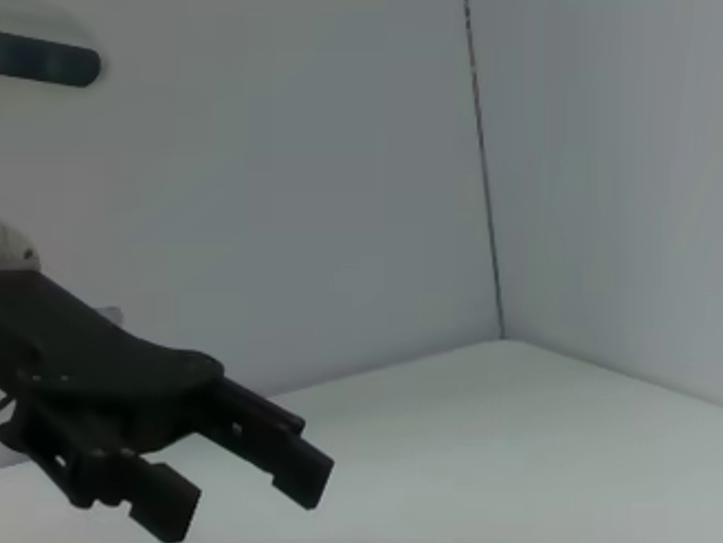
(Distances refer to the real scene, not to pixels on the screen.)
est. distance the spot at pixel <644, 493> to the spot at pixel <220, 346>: 14.2 in
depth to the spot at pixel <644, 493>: 26.8 in
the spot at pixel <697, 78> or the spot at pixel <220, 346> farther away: The spot at pixel <220, 346>
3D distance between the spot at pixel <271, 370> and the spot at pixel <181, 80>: 8.5 in
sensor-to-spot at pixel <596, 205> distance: 34.0 in
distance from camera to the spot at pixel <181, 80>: 35.3 in
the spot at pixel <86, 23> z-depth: 34.1 in
